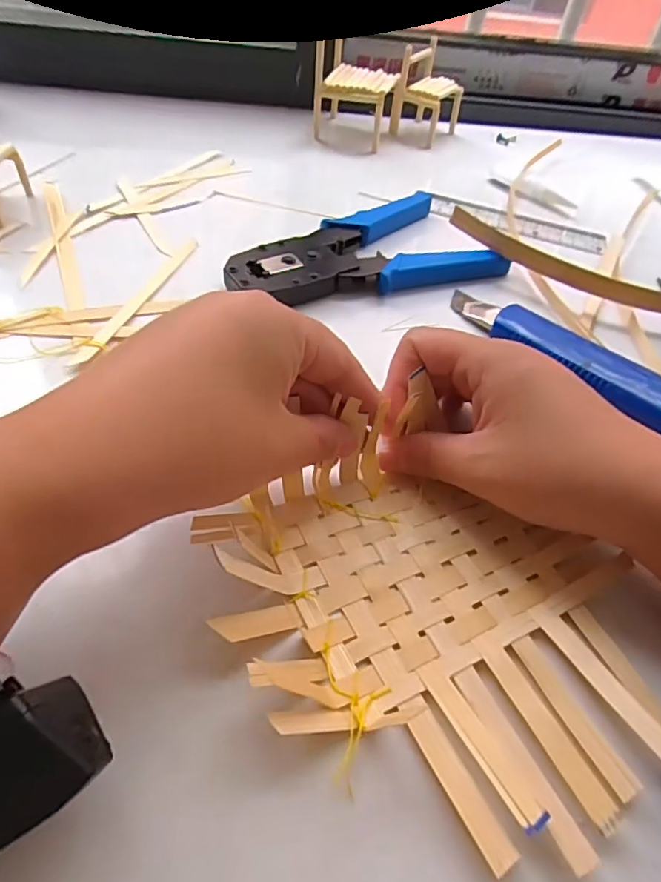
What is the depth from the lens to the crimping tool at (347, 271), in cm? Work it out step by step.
Edge pixels: (226, 289), (489, 249)
True span parallel to the image plane: about 18.6 cm
Apparent span = sqrt((489 - 226)^2 + (289 - 249)^2) = 266 px
Focal length: about 550 px
Depth = focal length * true span / apparent span = 550 * 18.6 / 266 = 38.5 cm
